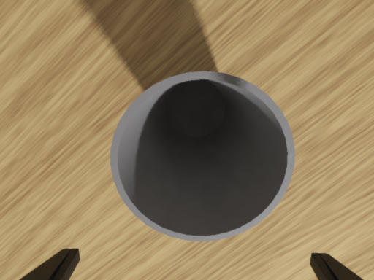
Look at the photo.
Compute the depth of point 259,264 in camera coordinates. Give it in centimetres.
27.4
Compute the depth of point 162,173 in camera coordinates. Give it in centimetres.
16.0
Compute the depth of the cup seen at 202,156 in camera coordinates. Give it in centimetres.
19.5
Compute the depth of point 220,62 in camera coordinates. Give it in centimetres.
21.2
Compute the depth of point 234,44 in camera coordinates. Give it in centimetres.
20.7
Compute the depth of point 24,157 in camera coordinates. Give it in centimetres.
23.7
